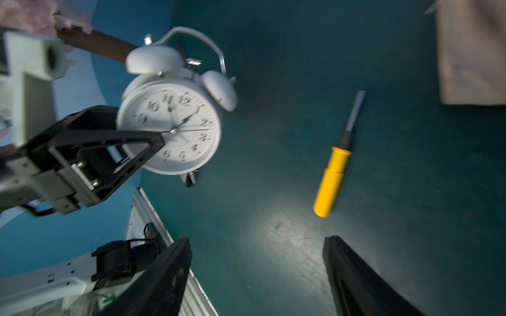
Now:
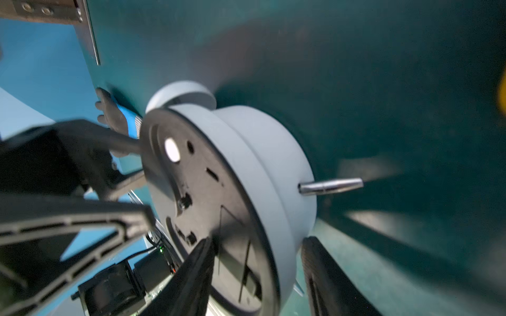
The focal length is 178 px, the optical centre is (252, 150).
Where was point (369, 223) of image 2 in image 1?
[293, 243]
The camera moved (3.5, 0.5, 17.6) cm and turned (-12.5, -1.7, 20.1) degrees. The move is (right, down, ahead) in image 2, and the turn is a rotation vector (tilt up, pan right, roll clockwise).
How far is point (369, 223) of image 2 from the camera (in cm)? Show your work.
Same point in image 1: (293, 243)
Lens distortion: small, but non-square pixels can throw off triangulation
Depth by eye ≈ 8.8 cm
